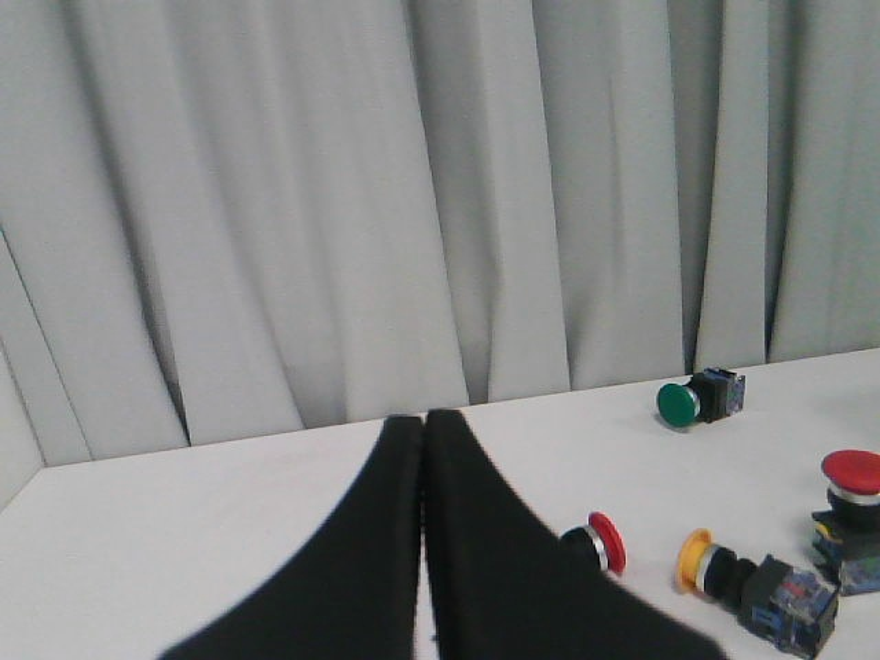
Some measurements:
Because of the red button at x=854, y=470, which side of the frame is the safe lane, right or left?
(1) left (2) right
1
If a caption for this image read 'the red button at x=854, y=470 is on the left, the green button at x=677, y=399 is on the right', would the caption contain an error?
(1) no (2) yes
2
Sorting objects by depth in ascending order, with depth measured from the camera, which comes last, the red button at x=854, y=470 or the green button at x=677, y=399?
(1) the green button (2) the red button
1
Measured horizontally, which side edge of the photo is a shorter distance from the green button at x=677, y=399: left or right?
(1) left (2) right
2
